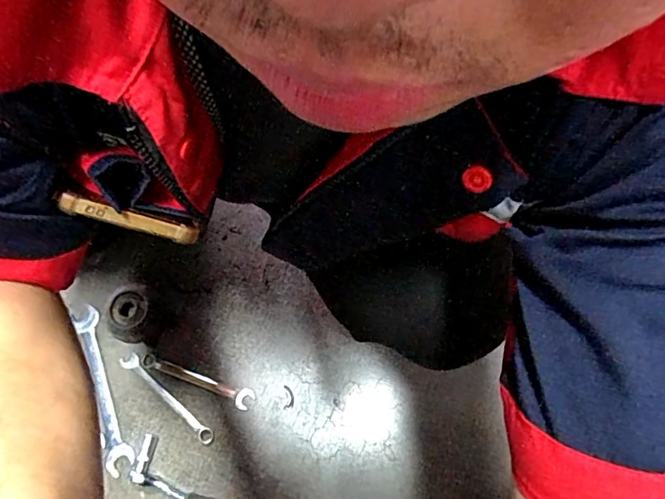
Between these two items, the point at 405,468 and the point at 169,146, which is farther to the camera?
the point at 405,468

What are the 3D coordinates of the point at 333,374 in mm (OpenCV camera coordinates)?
(1, 183, 751)

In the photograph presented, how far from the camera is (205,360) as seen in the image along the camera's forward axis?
2.500ft

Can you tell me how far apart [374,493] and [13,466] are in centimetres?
58.9

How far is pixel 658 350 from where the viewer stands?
0.175 metres

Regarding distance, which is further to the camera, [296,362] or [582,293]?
[296,362]

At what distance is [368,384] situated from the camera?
2.446ft

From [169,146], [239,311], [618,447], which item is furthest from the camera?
[239,311]

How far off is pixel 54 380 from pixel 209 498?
538 mm

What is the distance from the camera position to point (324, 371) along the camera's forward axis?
752 mm

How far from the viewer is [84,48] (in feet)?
0.621

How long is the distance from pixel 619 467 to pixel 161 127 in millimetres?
224

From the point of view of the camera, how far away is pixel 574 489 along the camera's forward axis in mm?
187

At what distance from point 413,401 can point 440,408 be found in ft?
0.131

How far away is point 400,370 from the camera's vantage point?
74.9cm

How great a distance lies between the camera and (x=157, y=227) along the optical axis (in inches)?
11.12

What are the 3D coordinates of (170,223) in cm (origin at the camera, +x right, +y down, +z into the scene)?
(-9.0, -1.4, 28.6)

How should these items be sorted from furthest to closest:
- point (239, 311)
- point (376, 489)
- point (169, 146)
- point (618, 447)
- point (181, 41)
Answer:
point (239, 311) → point (376, 489) → point (169, 146) → point (181, 41) → point (618, 447)

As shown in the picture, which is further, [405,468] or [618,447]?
[405,468]

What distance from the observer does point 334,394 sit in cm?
74.4

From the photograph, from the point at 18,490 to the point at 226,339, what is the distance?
1.927 ft

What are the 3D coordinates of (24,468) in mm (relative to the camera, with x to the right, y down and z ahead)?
(-118, 84, 197)

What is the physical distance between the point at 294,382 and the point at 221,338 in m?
0.131
